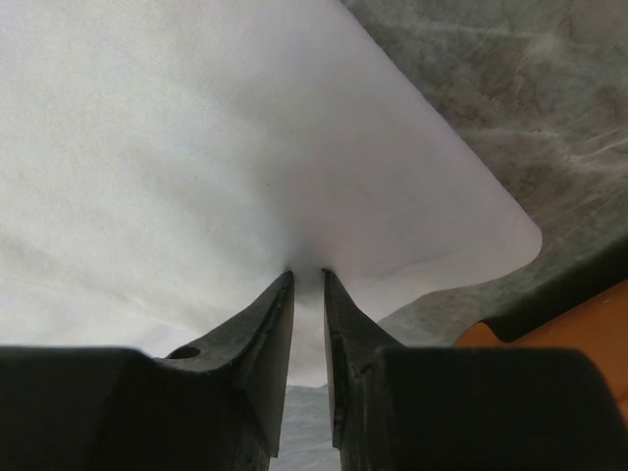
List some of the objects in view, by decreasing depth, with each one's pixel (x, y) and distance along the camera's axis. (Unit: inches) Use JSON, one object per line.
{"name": "orange object", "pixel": [598, 328], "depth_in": 6.7}
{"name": "white cloth", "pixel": [163, 162], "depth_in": 4.2}

